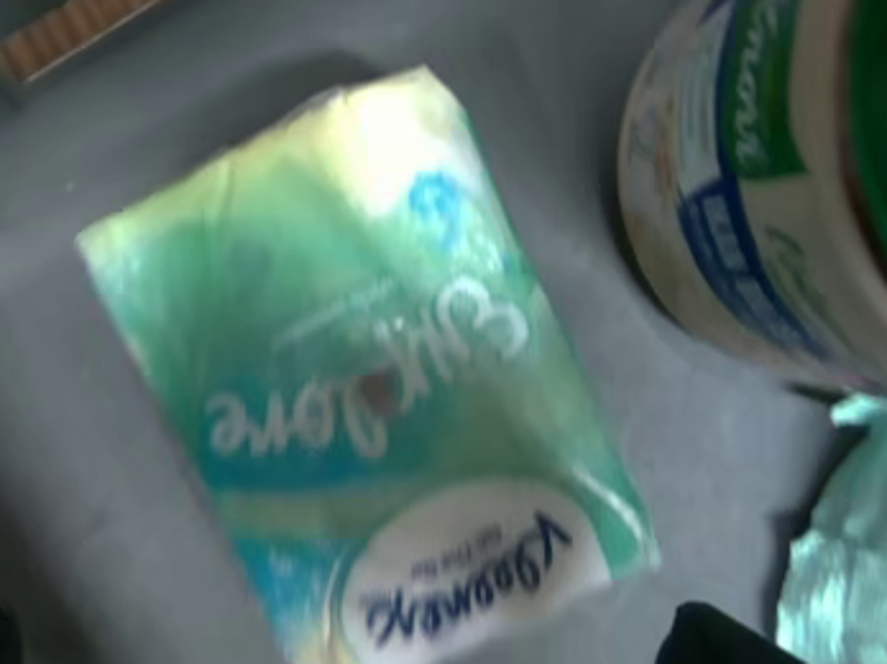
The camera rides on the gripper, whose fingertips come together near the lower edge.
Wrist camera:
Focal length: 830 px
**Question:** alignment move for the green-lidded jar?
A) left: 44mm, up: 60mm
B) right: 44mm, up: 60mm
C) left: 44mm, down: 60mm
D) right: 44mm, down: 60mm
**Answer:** B)

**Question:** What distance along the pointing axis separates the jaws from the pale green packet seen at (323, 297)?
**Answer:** 24mm

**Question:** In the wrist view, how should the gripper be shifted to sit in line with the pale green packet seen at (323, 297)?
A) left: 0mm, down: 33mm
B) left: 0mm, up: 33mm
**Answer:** B)

